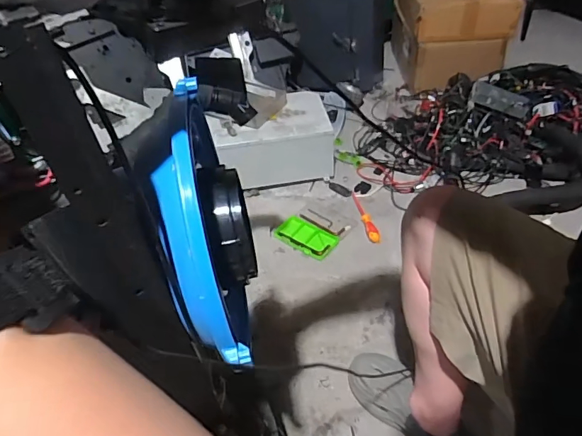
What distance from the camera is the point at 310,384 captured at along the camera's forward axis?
1031 mm

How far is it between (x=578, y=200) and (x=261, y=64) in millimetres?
1187

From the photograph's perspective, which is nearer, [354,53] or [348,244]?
[348,244]

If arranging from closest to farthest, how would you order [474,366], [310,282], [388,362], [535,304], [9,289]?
1. [9,289]
2. [535,304]
3. [474,366]
4. [388,362]
5. [310,282]

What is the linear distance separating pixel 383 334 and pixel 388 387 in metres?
0.183

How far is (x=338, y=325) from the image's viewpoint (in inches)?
44.68

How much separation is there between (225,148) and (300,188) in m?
0.292

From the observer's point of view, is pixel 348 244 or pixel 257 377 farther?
pixel 348 244

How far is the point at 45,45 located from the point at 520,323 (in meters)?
0.572

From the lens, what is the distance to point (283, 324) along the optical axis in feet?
3.642

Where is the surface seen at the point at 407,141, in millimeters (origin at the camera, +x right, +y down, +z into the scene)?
(420, -274, 1614)

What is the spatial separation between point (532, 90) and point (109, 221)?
1.696m

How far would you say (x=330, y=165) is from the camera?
1.524 metres

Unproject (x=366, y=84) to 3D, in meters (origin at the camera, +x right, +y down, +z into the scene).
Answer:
(0.341, -0.605, 2.040)

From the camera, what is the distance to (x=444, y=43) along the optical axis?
1739mm

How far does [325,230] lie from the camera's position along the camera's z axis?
137.9 cm

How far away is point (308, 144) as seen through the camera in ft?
4.842

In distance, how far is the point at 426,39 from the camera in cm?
172.7

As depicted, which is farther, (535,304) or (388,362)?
(388,362)

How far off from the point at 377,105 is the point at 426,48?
0.934 feet

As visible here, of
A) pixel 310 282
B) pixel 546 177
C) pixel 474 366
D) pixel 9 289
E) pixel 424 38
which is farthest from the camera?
pixel 424 38

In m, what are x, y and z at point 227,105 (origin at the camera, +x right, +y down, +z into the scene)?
(-0.122, -0.216, 0.868)

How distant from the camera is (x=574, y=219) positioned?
4.342 feet
